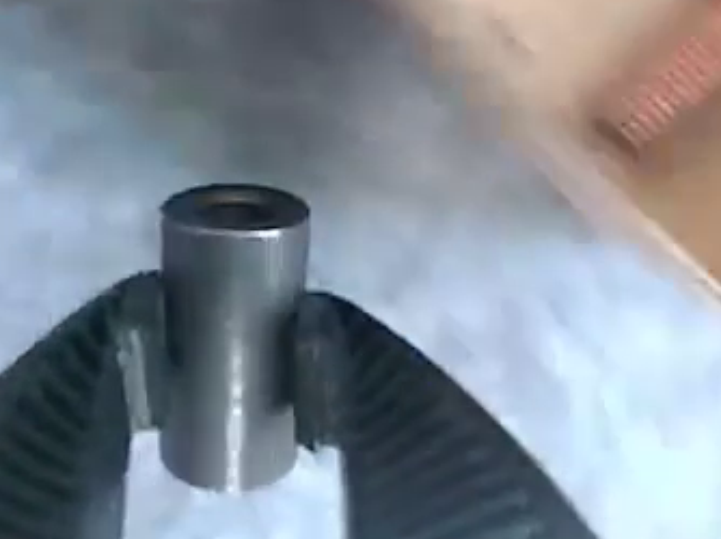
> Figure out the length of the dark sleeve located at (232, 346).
0.037 metres
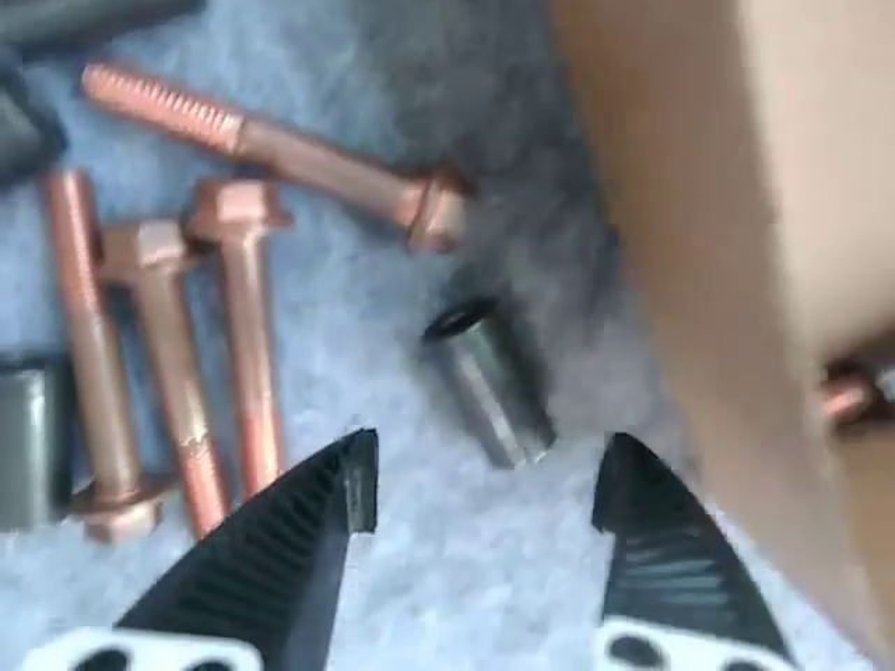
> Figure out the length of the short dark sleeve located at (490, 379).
0.042 metres
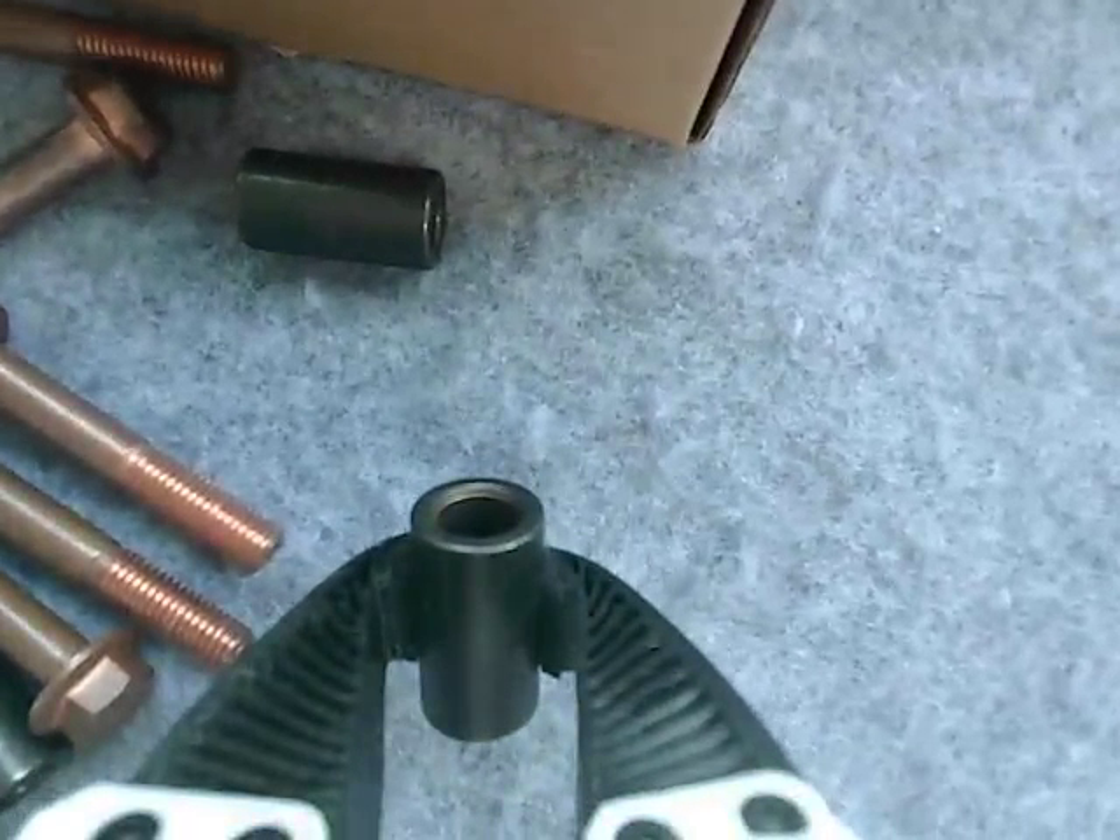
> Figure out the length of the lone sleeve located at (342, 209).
0.035 metres
